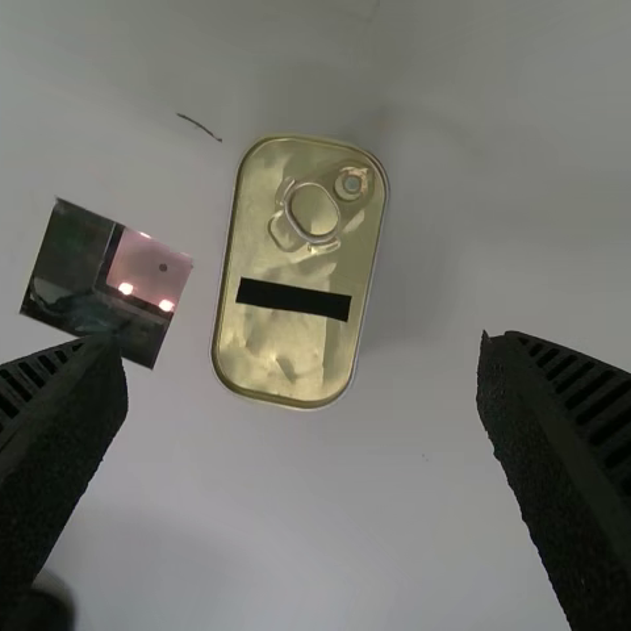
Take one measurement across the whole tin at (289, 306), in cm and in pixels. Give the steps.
Actual span ≈ 10.6 cm
Opposite edges: (272, 402), (320, 139)
Span in pixels = √((320 − 272)² + (402 − 139)²) = 267 px
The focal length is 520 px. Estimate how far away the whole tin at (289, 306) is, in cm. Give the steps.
Depth = focal length × actual span ÷ span in pixels = 520 × 10.6 ÷ 267 = 20.6 cm
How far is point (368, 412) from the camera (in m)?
0.253
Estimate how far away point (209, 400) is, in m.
0.255
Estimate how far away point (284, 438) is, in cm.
25.7
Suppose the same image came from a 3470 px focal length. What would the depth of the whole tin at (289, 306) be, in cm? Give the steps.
Depth = focal length × actual span ÷ span in pixels = 3470 × 10.6 ÷ 267 = 137.8 cm
